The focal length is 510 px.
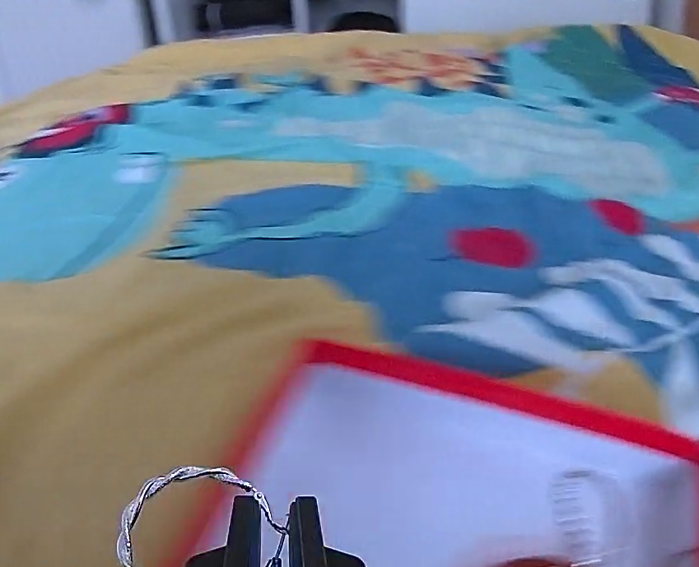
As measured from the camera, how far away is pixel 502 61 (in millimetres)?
805

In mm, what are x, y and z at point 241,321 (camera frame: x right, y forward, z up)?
(-64, 298, -22)

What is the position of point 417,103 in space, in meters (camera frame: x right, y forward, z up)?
(0.090, 0.619, 0.232)

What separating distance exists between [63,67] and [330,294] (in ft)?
6.821

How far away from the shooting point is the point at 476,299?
312mm

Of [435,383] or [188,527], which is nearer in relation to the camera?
[188,527]

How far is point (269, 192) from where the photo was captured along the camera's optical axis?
1.402 ft

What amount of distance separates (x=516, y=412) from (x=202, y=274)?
22.3 cm

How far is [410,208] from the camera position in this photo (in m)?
0.401

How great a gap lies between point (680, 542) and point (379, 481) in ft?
0.480

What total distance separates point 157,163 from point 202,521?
0.413m

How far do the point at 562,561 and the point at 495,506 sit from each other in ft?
0.134

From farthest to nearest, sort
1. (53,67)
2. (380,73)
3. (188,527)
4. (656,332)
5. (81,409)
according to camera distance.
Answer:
(53,67), (380,73), (656,332), (81,409), (188,527)

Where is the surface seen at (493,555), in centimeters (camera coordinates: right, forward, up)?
(6.5, 18.7, -11.0)

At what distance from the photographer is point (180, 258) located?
0.355m

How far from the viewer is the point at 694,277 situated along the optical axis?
0.337 meters

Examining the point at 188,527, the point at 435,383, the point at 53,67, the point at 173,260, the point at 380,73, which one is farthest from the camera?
the point at 53,67

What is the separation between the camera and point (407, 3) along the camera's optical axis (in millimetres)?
1237

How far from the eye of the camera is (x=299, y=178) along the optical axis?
44.5cm

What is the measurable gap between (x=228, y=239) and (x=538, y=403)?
0.254 m

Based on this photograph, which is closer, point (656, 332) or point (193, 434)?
point (193, 434)

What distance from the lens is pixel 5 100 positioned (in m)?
1.905

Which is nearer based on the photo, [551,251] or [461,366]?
[461,366]
